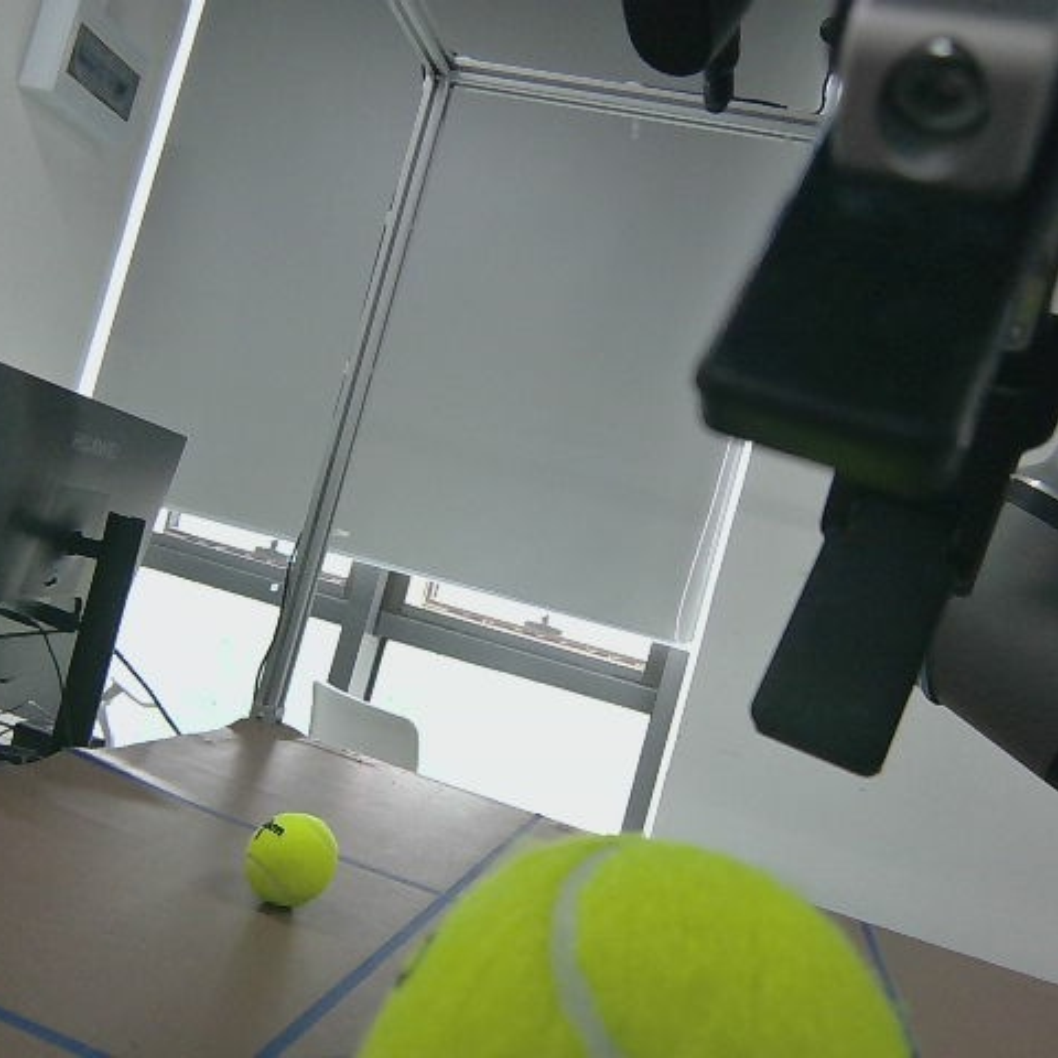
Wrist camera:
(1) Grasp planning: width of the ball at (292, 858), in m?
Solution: Just about 0.07 m.
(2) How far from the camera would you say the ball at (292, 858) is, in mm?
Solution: It's 749 mm away.
